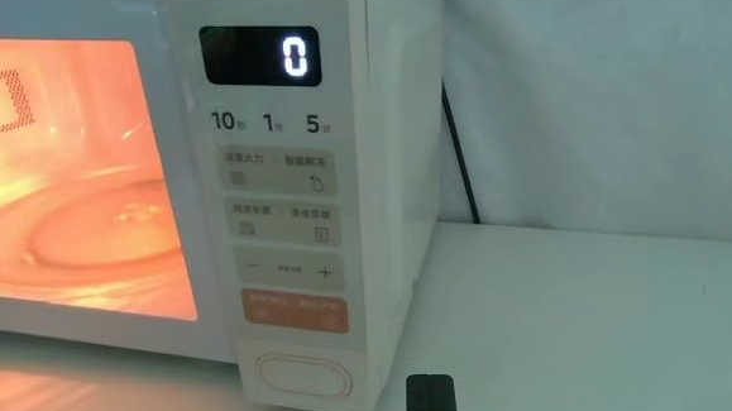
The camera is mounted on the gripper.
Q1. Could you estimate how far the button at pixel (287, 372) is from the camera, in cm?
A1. 28.4 centimetres

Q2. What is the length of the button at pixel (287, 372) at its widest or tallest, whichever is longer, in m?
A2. 0.056 metres

